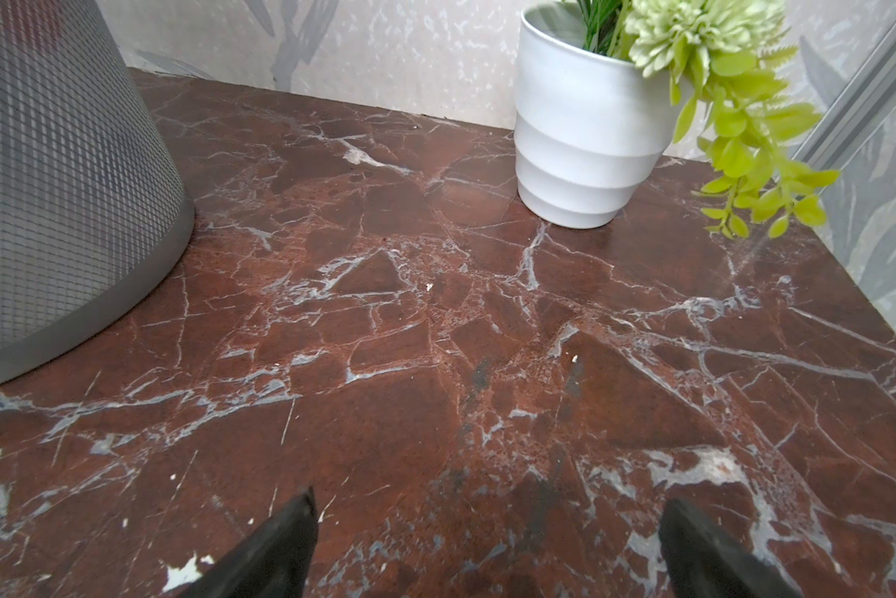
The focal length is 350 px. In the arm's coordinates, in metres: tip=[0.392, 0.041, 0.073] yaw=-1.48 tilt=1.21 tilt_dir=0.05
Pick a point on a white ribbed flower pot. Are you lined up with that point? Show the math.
White ribbed flower pot: pixel (595, 126)
Where the gripper would land if lowered straight down: (464, 560)
Offset right in the image ≈ 0.068 m
Offset up in the image ≈ 0.196 m
Image right, in the arm's axes = (cos(yaw), sin(yaw)) = (cos(-1.48), sin(-1.48)) = (0.091, -0.996)
Image up, in the arm's axes = (-sin(yaw), cos(yaw)) = (0.996, 0.091)
Move = offset right × image right + offset up × image up = 0.068 × (0.091, -0.996) + 0.196 × (0.996, 0.091) = (0.201, -0.050) m
Goal = tip + move = (0.392, 0.041) + (0.201, -0.050) = (0.593, -0.009) m
Distance to move = √(0.201² + (-0.050)²) = 0.207 m
Lined up (within 0.02 m)? 0.207 ≥ 0.02, so no
